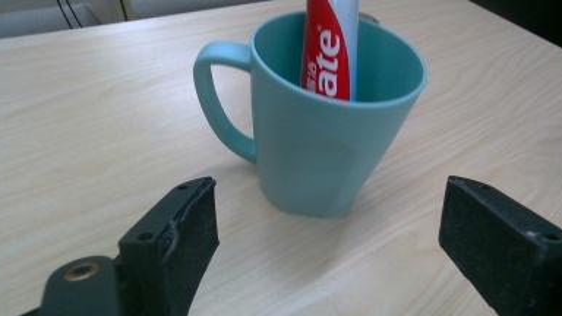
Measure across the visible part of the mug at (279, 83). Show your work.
Physical size ≈ 10.4 cm
Endpoints: (215, 42), (385, 151)
Size in the image = sqrt((385 - 215)^2 + (151 - 42)^2) = 202 px
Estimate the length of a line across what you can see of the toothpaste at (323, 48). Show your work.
Physical size ≈ 2.5 cm
Endpoints: (305, 48), (357, 50)
Size in the image = sqrt((357 - 305)^2 + (50 - 48)^2) = 52 px
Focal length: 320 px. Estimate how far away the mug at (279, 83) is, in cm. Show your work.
Distance from the camera = focal length * physical size / size in the image = 320 * 10.4 / 202 = 16.5 cm
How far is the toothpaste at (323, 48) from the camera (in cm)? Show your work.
Distance from the camera = focal length * physical size / size in the image = 320 * 2.5 / 52 = 15.4 cm
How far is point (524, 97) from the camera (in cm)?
35.6
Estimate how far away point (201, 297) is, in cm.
17.2
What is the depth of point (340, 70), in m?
0.154
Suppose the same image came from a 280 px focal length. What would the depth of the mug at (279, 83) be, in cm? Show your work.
Distance from the camera = focal length * physical size / size in the image = 280 * 10.4 / 202 = 14.4 cm
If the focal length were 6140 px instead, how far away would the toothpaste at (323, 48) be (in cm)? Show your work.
Distance from the camera = focal length * physical size / size in the image = 6140 * 2.5 / 52 = 295.2 cm
